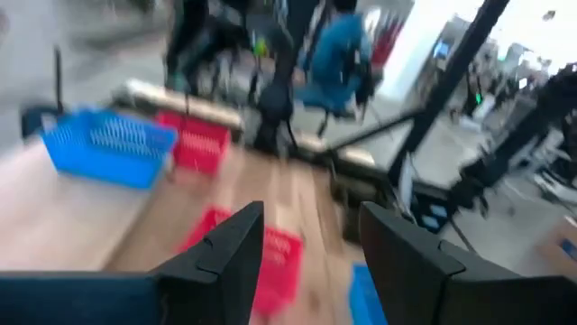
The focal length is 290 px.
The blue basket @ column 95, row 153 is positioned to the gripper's left.
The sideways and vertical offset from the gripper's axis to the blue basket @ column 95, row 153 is 28 cm left and 7 cm down.
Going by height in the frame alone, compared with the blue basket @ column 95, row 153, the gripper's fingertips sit lower.
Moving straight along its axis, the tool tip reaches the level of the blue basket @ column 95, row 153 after 29 cm.
